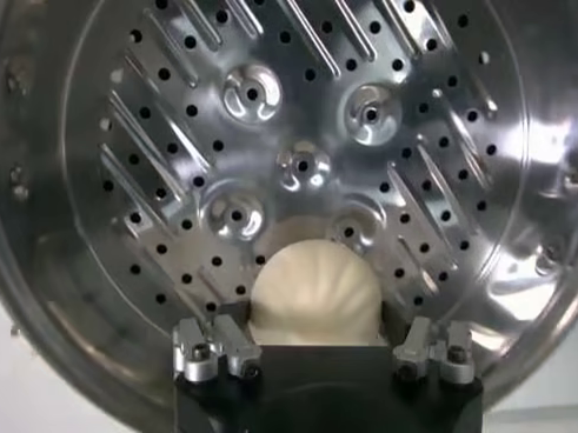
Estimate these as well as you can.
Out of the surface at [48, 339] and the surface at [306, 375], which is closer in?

the surface at [306, 375]

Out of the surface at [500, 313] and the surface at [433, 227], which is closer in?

the surface at [500, 313]

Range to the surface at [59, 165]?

about 22.0 centimeters

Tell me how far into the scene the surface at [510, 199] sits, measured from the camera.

about 24.3 centimeters

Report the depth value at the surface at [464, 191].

about 24.2 centimeters

